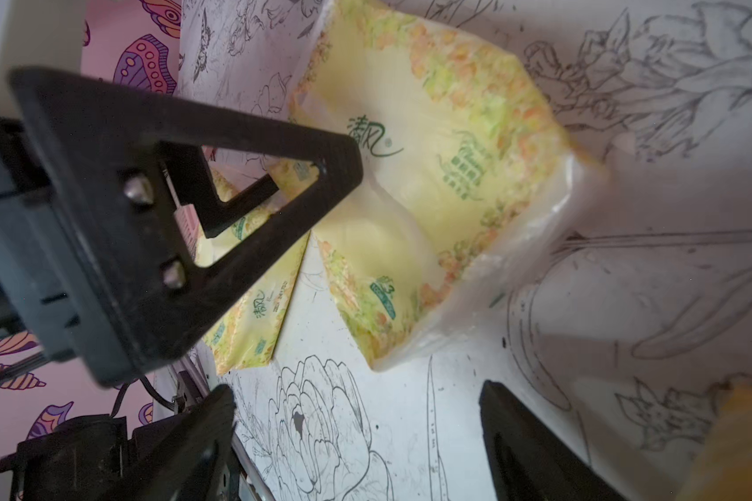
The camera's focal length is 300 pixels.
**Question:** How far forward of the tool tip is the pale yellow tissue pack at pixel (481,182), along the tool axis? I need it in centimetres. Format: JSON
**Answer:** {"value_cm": 2.4}

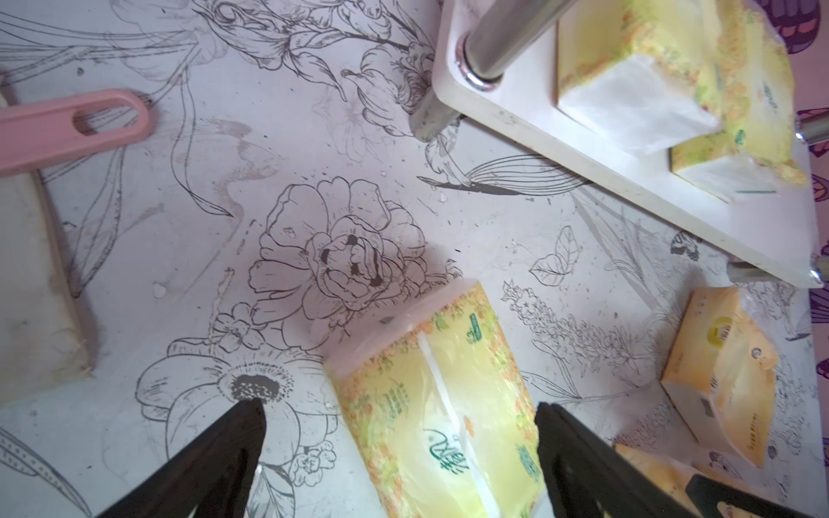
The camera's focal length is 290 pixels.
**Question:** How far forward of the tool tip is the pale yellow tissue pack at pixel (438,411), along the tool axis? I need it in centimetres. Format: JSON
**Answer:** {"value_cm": 3.4}

